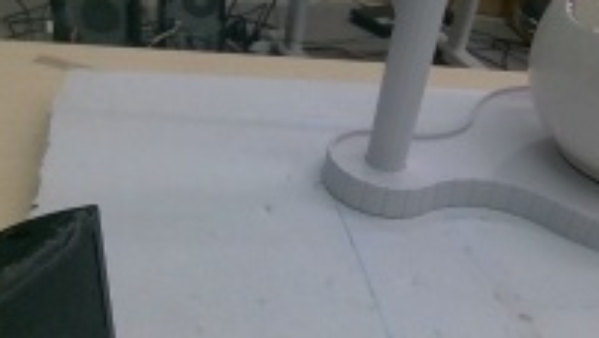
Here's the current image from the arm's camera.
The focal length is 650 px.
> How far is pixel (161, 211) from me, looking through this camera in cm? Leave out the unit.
28.7
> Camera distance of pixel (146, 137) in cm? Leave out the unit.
33.7
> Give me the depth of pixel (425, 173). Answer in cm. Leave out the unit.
31.5
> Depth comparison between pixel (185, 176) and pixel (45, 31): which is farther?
pixel (45, 31)
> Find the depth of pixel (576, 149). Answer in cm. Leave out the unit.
31.4
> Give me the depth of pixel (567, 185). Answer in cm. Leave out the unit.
32.0
